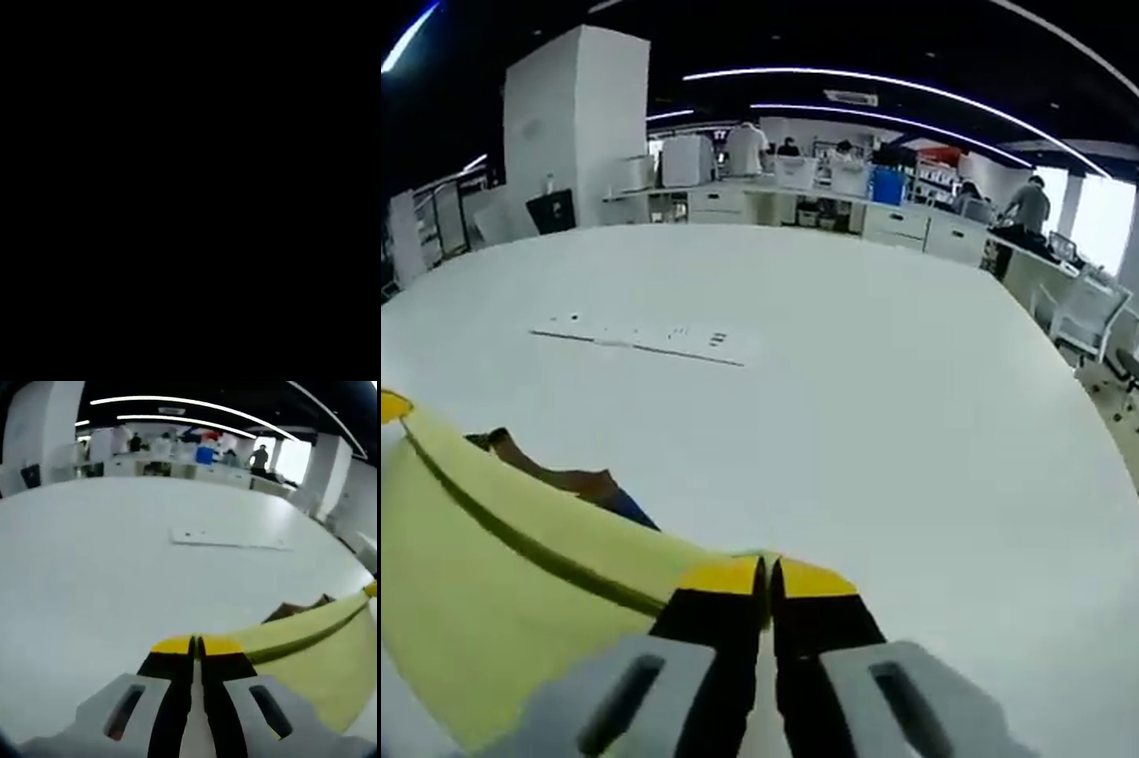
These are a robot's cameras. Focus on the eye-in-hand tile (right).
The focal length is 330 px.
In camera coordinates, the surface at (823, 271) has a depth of 0.52 m.
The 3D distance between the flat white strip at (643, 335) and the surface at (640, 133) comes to 3.23 m.
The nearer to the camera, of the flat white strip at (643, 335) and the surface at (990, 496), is the surface at (990, 496).
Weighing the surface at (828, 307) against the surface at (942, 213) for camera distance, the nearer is the surface at (828, 307).
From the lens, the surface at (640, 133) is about 2.37 m away.
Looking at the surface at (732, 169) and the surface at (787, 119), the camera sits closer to the surface at (732, 169).
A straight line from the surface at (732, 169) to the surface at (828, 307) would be 3.98 m long.
